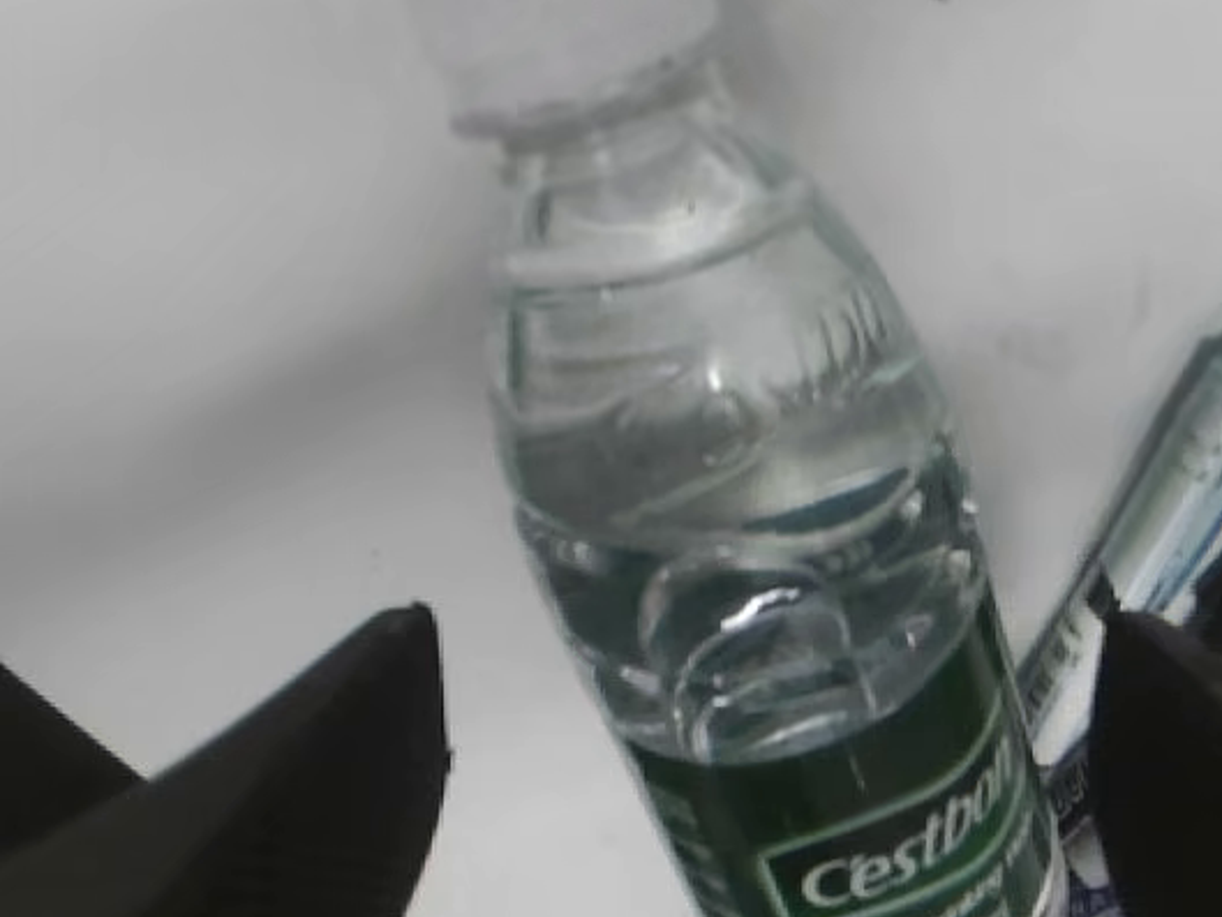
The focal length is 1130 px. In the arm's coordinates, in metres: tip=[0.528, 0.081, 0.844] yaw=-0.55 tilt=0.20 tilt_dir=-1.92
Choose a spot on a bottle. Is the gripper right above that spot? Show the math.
Bottle: at (747, 511)
Spot straight below the gripper: (759, 628)
Gap right in the image ~ -0.001 m
Gap up in the image ~ 0.013 m
Image right, in the arm's axes = (cos(yaw), sin(yaw)) = (cos(-0.55), sin(-0.55)) = (0.853, -0.523)
Image up, in the arm's axes = (-sin(yaw), cos(yaw)) = (0.523, 0.853)
Move = gap right * image right + gap up * image up = -0.001 * (0.853, -0.523) + 0.013 * (0.523, 0.853) = (0.006, 0.012) m
New position = tip + move = (0.528, 0.081) + (0.006, 0.012) = (0.534, 0.093) m
Length of the move = sqrt(0.006**2 + 0.012**2) = 0.013 m
Lined up (within 0.02 m)? 0.013 < 0.02, so yes
